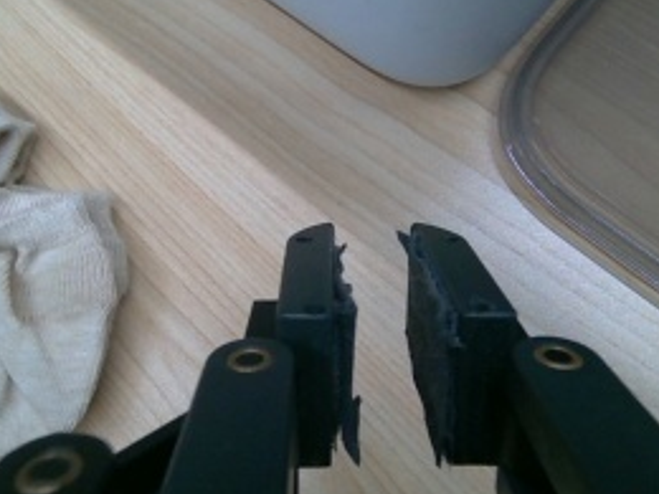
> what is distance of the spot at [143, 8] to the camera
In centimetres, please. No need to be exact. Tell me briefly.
The spot at [143, 8] is at a depth of 19 centimetres.
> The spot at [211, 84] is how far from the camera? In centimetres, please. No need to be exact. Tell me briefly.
Looking through the camera, the spot at [211, 84] is about 18 centimetres away.
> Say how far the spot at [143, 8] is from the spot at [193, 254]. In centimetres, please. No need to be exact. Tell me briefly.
The 3D distance between the spot at [143, 8] and the spot at [193, 254] comes to 9 centimetres.
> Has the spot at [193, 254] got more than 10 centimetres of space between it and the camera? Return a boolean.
True
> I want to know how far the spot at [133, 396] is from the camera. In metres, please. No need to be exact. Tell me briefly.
The estimated depth of the spot at [133, 396] from the camera is 0.15 metres.
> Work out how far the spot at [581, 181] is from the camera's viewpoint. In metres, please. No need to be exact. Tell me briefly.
The spot at [581, 181] sits 0.16 metres from the camera.
